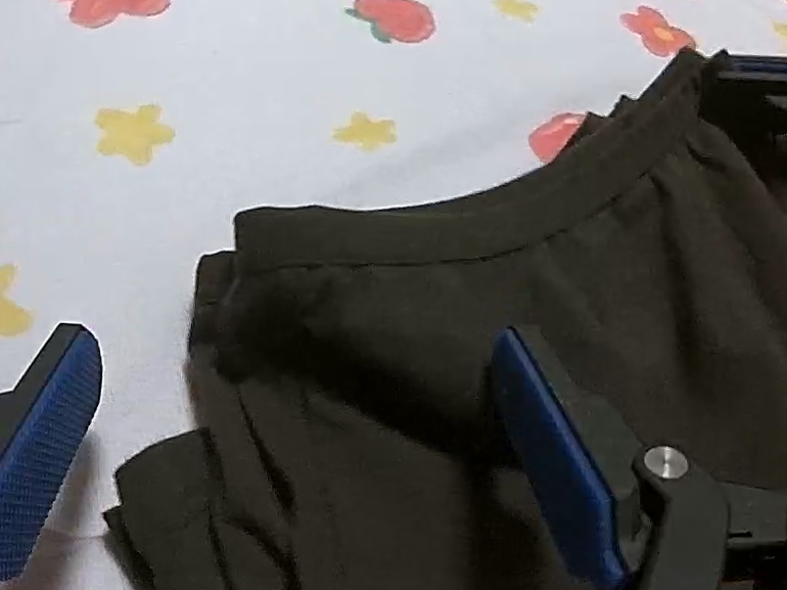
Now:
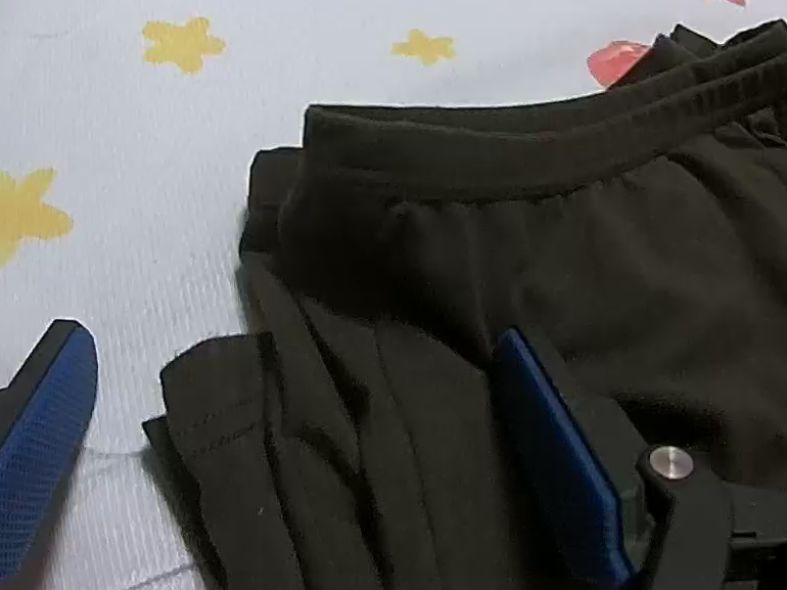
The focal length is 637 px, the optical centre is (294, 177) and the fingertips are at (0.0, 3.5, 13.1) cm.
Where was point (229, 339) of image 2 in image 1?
[174, 440]
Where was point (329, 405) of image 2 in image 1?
[261, 494]
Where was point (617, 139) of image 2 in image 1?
[553, 202]
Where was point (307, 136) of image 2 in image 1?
[245, 236]
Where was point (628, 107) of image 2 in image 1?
[565, 172]
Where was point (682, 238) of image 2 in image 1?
[615, 291]
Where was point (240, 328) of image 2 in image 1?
[186, 423]
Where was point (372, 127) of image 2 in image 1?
[309, 222]
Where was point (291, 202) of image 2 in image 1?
[232, 297]
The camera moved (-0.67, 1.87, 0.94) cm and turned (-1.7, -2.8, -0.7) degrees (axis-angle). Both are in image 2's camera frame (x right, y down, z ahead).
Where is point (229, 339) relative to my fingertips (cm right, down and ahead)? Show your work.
Match in image 1: (174, 440)
Lens distortion: too large to triangulate
Estimated depth ≈ 11.2 cm
Right of the camera = (x - centre x) · depth / focal length = (229 - 294) · 11.2 / 637 = -1.1 cm
Down from the camera = (y - centre y) · depth / focal length = (339 - 177) · 11.2 / 637 = 2.8 cm
From the fingertips = (right, down, depth) - fingertips = (-1.1, 2.8, 11.2) - (0.0, 3.5, 13.1) = (-1.1, -0.7, -1.9) cm
Between the fingers? yes
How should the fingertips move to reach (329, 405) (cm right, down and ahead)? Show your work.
Match in image 1: (261, 494)
Lens distortion: too large to triangulate
Estimated depth ≈ 10.2 cm
Right of the camera ≈ 0.6 cm
Down from the camera ≈ 3.8 cm
From the fingertips = (right, down, depth) - fingertips = (0.6, 3.8, 10.2) - (0.0, 3.5, 13.1) = (0.6, 0.3, -2.9) cm
Between the fingers? maybe
